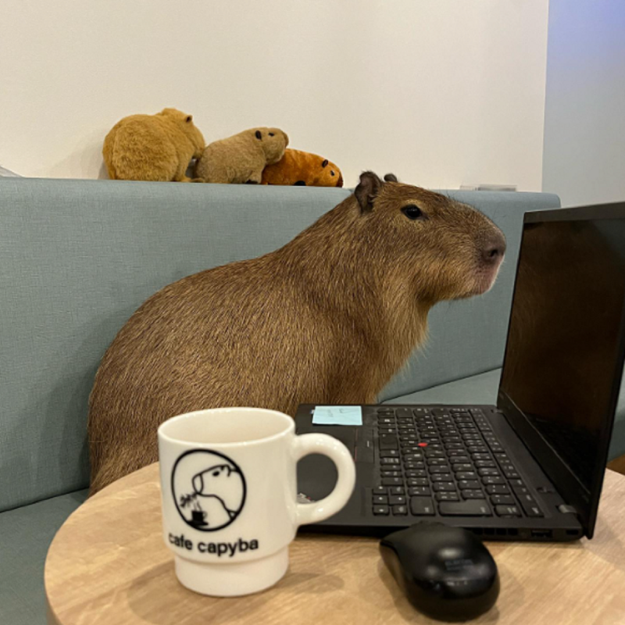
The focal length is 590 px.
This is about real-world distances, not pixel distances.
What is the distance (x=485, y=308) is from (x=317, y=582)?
57.6 inches

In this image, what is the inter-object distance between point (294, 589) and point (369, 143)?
171cm

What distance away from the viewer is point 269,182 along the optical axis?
1569 mm

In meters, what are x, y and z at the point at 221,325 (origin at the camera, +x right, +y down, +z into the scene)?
(-0.14, 0.02, 0.87)

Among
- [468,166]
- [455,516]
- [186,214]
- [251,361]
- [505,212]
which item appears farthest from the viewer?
[468,166]

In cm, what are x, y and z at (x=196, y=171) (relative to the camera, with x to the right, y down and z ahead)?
(-29, -36, 149)

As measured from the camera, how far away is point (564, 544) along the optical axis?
1.64 ft

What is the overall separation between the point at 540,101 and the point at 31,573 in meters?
2.72

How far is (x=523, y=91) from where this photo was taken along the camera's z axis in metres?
2.57

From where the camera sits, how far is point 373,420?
30.2 inches

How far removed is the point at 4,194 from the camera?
3.14 ft

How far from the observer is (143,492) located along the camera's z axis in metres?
0.62

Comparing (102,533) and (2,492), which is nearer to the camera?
(102,533)

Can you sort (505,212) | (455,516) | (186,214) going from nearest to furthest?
(455,516)
(186,214)
(505,212)

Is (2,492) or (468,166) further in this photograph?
(468,166)

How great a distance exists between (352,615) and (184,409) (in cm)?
47

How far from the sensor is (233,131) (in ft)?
5.21

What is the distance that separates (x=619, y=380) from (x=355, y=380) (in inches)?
20.5

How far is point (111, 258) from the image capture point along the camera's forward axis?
1.08 m

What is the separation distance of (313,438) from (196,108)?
4.18 feet

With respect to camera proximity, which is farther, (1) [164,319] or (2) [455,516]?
(1) [164,319]

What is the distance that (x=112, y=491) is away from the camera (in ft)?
2.06

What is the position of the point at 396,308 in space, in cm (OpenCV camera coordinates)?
(13, -1, 92)
